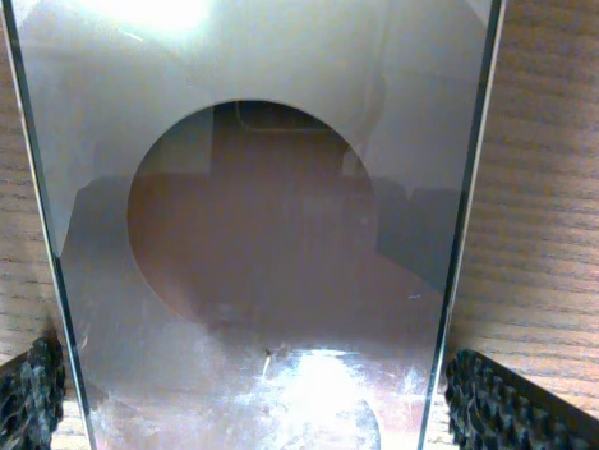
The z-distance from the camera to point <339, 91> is 76 millimetres.
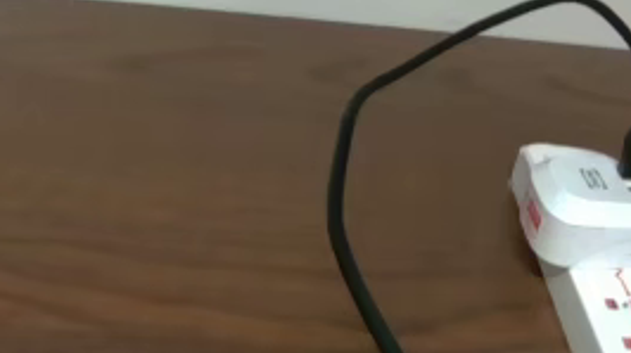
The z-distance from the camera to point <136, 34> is 553 millimetres.
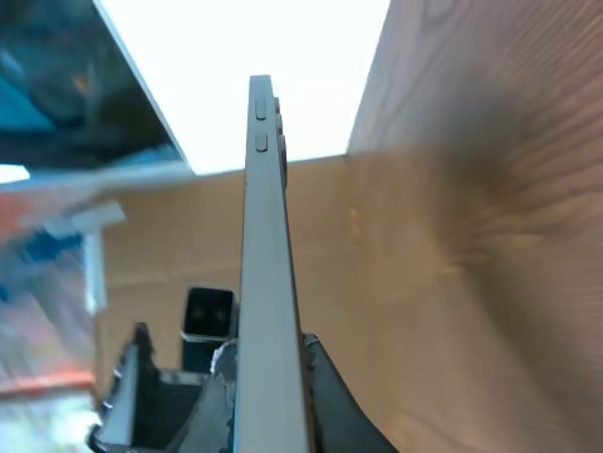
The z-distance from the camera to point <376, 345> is 847 millimetres.
